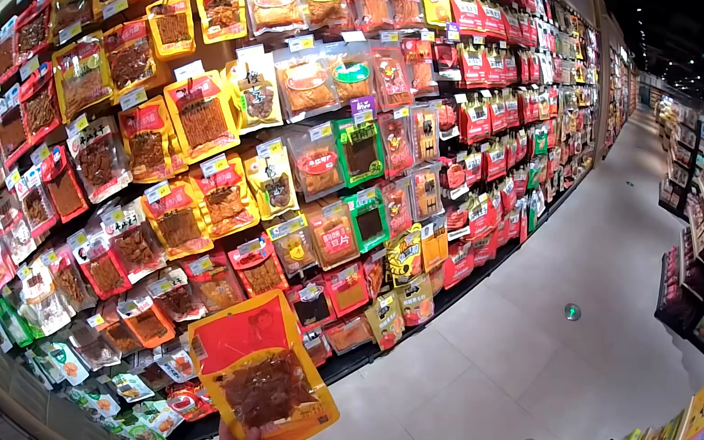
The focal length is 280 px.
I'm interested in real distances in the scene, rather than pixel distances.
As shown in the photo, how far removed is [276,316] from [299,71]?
71.5 centimetres

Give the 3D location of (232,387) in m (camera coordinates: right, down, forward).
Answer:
(-0.183, 0.256, 0.344)

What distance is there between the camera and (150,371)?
894 millimetres

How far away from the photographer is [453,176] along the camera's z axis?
135.0 cm

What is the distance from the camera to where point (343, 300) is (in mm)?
1303

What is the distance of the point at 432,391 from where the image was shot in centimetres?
131.5

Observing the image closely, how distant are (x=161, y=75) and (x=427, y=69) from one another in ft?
3.33

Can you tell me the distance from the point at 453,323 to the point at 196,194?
163.4 centimetres

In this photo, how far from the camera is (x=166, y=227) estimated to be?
2.545ft

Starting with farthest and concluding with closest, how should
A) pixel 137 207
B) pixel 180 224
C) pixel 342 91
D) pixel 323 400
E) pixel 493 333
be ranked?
pixel 493 333 > pixel 342 91 > pixel 180 224 > pixel 137 207 > pixel 323 400

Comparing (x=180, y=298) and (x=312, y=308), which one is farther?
(x=312, y=308)

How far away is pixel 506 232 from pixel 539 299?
0.62 metres

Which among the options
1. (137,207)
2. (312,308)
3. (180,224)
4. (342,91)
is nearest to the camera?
(137,207)

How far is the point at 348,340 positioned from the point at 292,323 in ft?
3.85

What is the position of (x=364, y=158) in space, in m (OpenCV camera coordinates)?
(0.051, -0.241, 1.073)

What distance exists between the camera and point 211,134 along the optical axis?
72.6cm

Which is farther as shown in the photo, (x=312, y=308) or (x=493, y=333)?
(x=493, y=333)

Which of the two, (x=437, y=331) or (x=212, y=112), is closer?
(x=212, y=112)

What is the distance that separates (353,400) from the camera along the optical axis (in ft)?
4.46

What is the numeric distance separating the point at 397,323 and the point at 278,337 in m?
1.28

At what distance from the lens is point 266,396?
34.9 centimetres

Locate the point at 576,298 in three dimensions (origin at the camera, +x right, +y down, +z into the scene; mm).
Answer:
(1845, 622, 1669)

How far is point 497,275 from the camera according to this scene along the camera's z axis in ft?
6.37
